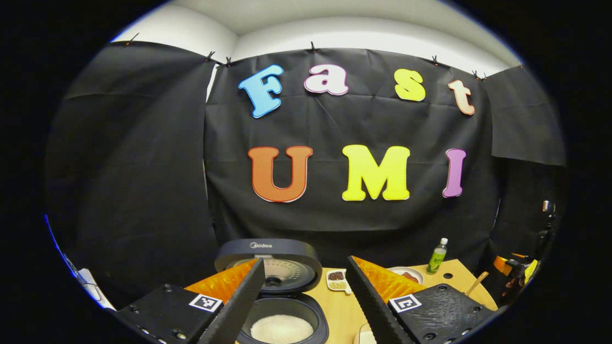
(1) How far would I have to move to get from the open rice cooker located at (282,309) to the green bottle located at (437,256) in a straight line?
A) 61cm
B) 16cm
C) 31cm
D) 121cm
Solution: A) 61cm
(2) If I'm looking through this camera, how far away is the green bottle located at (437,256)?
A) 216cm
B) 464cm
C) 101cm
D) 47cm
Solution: D) 47cm
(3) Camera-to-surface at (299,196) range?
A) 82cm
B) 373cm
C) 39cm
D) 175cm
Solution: A) 82cm
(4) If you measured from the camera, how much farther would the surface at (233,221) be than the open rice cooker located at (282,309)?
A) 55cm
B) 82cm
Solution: A) 55cm
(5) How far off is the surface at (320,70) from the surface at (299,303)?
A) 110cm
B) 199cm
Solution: A) 110cm
